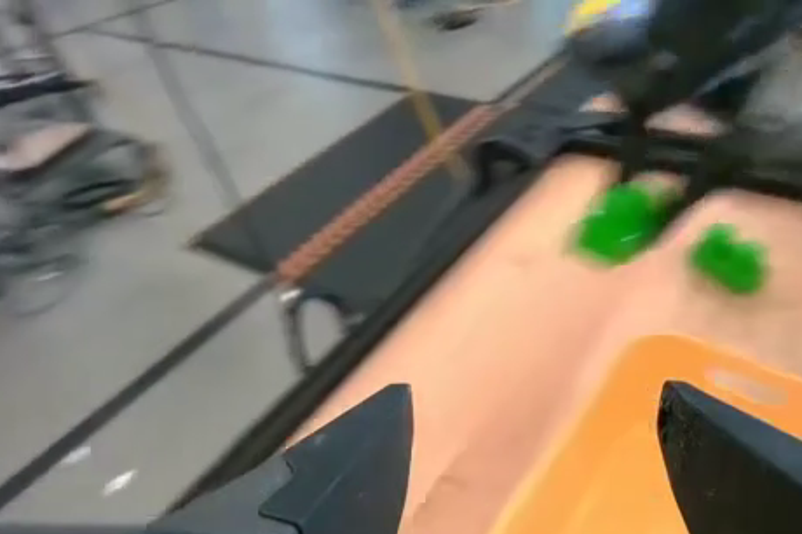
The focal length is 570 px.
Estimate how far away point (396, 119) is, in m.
2.775
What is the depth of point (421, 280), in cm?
51.5
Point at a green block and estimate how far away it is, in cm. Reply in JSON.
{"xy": [727, 259], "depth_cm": 49.6}
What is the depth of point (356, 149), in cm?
258.6
